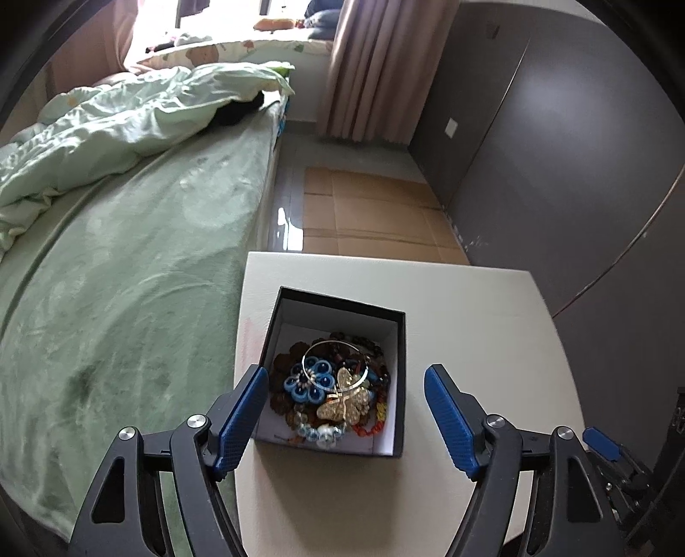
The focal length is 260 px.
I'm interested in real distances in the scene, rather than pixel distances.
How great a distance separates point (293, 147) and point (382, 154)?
20.81 inches

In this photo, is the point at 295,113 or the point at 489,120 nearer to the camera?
the point at 489,120

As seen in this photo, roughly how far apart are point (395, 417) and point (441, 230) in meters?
1.059

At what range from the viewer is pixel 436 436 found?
8.17 inches

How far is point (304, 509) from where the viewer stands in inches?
6.03

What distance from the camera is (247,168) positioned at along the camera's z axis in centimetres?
39.1

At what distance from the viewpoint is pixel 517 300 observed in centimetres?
32.2

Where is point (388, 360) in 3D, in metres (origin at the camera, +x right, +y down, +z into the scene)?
(0.037, 0.052, 0.213)

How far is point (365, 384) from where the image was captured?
0.185 m

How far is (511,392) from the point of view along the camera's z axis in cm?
24.3

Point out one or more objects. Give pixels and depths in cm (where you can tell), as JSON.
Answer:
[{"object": "thin silver hoop", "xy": [335, 364]}, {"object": "green cover", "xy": [128, 266], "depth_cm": 23.3}, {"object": "black open box", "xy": [397, 364], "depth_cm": 19.1}, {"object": "dark grey wall", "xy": [577, 150]}, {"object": "gold butterfly brooch", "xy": [349, 403], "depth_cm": 17.7}, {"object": "white table", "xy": [471, 342], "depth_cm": 27.0}]

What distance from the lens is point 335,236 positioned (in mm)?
935

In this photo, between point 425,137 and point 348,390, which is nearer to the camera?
point 348,390

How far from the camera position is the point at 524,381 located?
0.829ft

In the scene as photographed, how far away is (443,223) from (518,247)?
43.9 centimetres

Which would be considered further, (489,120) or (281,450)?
(489,120)

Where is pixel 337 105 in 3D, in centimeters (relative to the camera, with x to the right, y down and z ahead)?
(-3.6, -104.0, 114.5)

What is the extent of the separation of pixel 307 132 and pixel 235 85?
107.0 cm
